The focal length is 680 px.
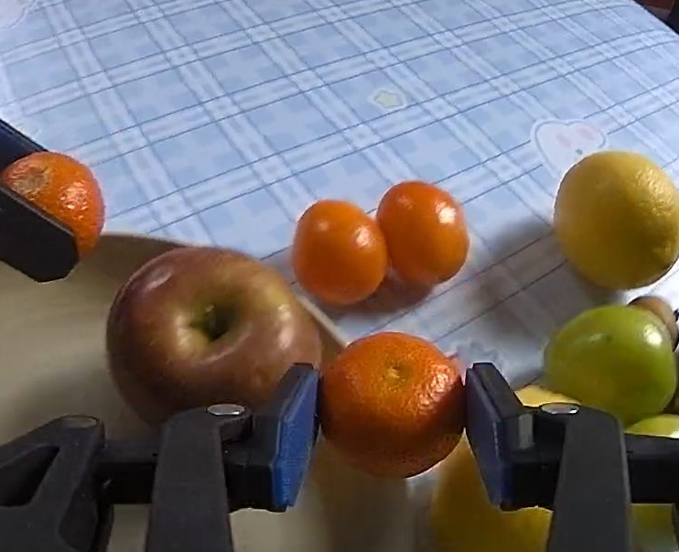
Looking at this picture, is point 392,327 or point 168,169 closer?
point 392,327

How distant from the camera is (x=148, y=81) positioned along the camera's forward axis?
1.099ft

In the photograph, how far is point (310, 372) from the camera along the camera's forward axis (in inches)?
5.48

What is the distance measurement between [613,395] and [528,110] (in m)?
0.191

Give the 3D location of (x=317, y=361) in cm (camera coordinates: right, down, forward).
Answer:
(-0.6, 2.4, 19.0)

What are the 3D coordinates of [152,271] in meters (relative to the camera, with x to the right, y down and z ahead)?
(-0.054, -0.001, 0.191)

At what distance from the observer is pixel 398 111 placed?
13.41 inches

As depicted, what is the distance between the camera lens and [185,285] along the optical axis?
188 mm

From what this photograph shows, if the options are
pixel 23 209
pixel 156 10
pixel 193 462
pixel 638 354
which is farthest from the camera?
pixel 156 10

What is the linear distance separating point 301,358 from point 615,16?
15.49 inches

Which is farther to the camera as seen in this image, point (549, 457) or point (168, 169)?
point (168, 169)

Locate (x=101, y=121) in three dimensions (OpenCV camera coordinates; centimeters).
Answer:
(-11.7, -7.3, 31.4)

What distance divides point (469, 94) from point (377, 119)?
0.194ft

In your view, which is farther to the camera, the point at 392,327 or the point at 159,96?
the point at 159,96

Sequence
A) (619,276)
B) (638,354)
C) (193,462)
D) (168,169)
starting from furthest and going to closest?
1. (168,169)
2. (619,276)
3. (638,354)
4. (193,462)

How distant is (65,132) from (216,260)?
0.162 m

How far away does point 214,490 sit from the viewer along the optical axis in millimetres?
79

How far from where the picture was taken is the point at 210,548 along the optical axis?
6.5 cm

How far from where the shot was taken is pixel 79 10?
372 mm

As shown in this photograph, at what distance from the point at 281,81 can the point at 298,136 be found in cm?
4.5

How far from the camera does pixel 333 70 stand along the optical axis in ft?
1.174

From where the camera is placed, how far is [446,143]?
1.078 feet

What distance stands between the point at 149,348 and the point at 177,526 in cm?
11.5
